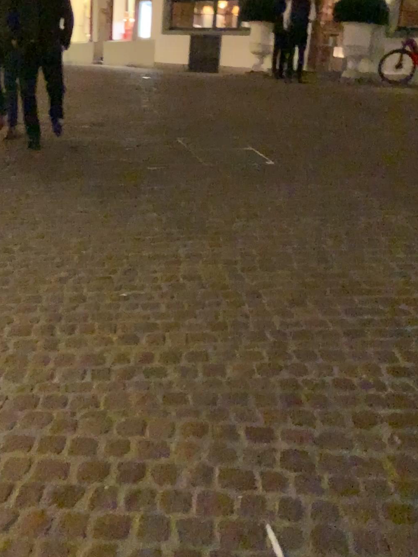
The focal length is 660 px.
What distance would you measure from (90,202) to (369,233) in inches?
74.1

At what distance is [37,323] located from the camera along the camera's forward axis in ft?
9.44

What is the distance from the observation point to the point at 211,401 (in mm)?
2378

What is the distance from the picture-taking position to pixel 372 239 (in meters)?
4.05

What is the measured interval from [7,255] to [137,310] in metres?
1.01

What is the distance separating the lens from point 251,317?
9.88 feet

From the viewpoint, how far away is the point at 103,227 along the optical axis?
4075mm

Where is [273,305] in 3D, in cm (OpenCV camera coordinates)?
(31, 13, 315)

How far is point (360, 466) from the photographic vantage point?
2.09 metres

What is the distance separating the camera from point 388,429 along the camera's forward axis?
228cm

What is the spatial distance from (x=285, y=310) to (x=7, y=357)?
1277 mm

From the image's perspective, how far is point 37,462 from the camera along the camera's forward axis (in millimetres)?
2021

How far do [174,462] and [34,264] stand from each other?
179 centimetres

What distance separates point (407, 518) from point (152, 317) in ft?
4.76

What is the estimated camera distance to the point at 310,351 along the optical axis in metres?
2.75

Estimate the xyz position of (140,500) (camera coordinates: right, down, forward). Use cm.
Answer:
(-20, 64, 189)

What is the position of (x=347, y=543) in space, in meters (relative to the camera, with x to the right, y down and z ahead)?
(0.37, 0.71, 1.78)

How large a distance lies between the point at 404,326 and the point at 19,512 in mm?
1882
